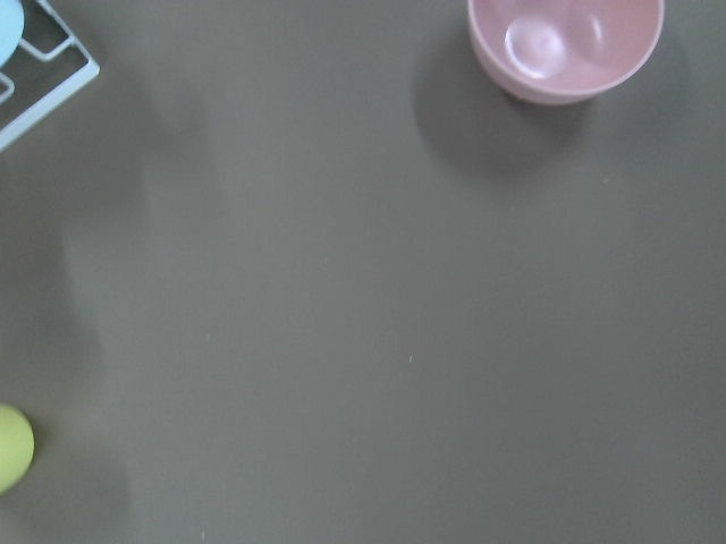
Operator: How far does the camera sit from the spot at pixel (395, 433)? Answer in mm.
Robot: 373 millimetres or so.
Operator: Can you measure the spot at pixel (267, 298) to the spot at pixel (69, 443)? Answer in mm.
Robot: Close to 170 millimetres.
Operator: In this picture, how far from the camera is the spot at pixel (35, 87)? Answer in mm.
Robot: About 400 millimetres.
